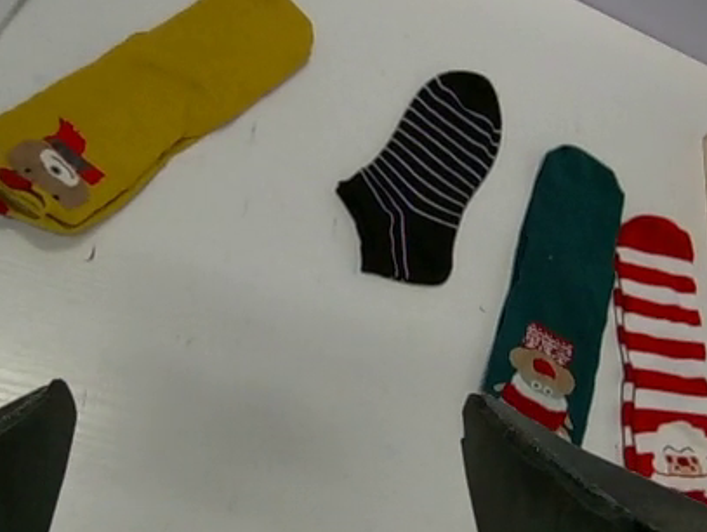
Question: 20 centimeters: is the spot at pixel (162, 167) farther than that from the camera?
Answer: Yes

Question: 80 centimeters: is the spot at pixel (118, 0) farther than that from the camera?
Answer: No

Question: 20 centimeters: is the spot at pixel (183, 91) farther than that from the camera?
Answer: Yes

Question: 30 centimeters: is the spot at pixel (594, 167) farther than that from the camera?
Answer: Yes

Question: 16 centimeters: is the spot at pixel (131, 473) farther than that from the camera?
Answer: Yes

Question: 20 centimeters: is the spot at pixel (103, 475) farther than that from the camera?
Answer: Yes

